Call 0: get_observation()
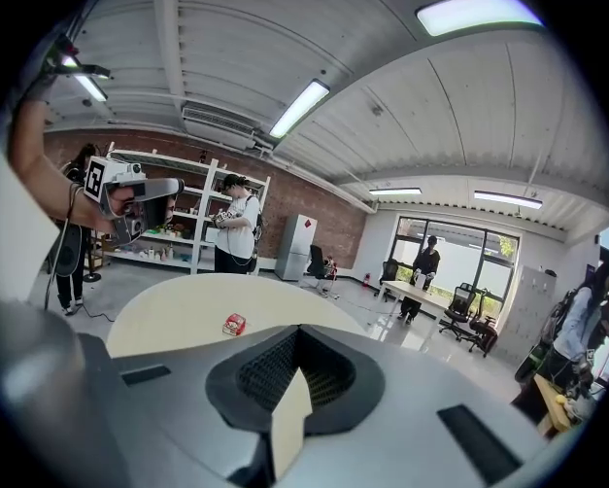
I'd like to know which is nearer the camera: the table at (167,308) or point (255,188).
table at (167,308)
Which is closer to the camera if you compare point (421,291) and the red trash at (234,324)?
red trash at (234,324)
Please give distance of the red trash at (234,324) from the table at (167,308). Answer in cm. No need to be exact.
27
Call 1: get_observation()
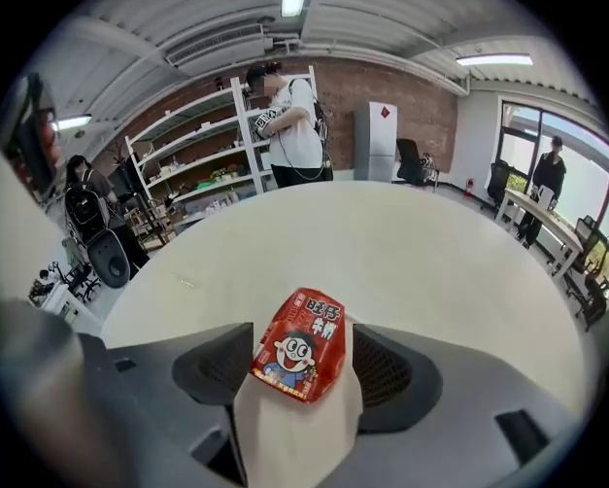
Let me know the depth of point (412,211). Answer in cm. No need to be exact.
32
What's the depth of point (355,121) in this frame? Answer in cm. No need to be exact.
220
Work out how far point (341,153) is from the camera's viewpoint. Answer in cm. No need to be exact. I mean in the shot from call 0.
273
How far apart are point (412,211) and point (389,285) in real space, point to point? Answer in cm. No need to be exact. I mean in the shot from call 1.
26
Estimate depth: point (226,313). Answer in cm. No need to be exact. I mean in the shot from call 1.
16
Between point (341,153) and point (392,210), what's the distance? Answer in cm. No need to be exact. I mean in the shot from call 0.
294
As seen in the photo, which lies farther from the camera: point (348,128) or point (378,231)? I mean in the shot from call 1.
point (348,128)
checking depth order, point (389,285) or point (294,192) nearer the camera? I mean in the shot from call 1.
point (389,285)
